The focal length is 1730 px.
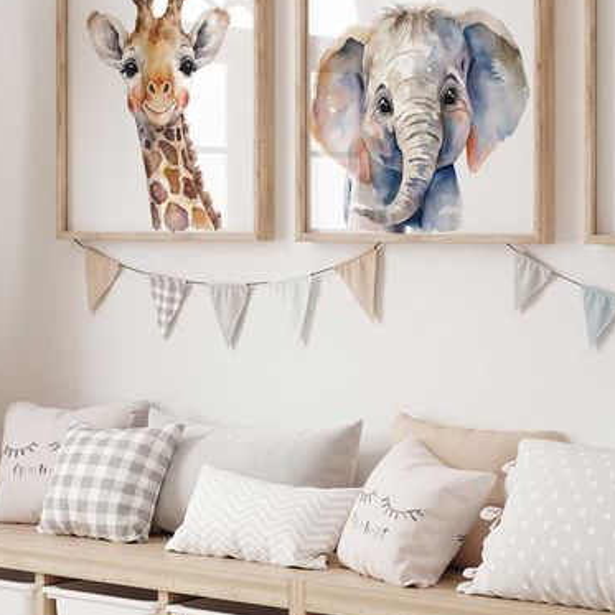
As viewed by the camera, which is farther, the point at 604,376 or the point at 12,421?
the point at 12,421

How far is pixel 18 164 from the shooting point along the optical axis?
4.11 metres

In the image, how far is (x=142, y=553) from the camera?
341 centimetres

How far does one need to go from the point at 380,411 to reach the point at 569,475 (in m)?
0.70

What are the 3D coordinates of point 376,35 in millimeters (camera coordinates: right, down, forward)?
(138, -544, 3452)

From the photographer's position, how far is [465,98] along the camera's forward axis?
131 inches

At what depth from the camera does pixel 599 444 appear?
126 inches

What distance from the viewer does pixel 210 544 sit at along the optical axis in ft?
10.9

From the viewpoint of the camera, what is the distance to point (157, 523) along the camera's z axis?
3602 millimetres

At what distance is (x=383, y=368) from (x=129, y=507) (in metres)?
0.58

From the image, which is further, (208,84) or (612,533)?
(208,84)

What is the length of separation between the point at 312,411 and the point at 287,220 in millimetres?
405

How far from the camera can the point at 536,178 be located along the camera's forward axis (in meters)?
3.24

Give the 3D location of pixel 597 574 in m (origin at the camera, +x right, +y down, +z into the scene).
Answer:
(0.47, 0.43, 2.77)

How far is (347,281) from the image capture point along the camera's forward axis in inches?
139

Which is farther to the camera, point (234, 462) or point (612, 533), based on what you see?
point (234, 462)

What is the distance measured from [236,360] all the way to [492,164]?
0.77 meters

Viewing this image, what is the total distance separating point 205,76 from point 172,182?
0.24 metres

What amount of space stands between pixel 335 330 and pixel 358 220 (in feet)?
0.80

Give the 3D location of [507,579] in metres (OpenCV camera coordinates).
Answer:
(0.33, 0.46, 2.89)

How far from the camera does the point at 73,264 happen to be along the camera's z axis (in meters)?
4.01
